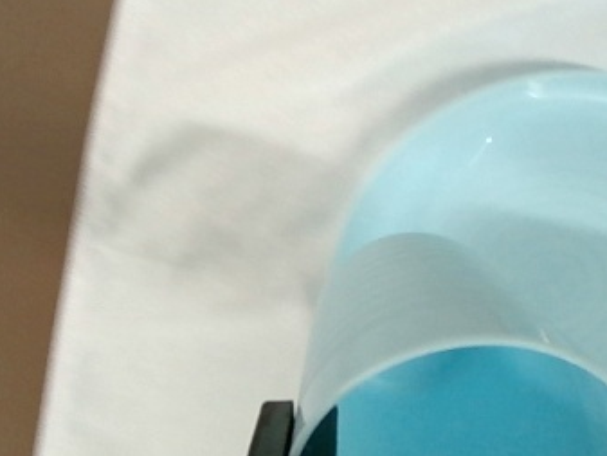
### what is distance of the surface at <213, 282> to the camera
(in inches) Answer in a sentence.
The depth of the surface at <213, 282> is 12.4 in.

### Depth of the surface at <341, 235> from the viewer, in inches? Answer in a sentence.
The camera sees the surface at <341, 235> at a depth of 11.6 in.

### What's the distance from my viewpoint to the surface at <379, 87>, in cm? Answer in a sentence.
Seen from the camera, the surface at <379, 87> lies at a depth of 27.4 cm.

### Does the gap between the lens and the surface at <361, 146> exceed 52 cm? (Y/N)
N

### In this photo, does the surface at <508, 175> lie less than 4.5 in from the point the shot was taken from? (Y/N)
N

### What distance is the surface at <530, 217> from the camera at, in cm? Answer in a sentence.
From the lens, the surface at <530, 217> is about 27.9 cm away.

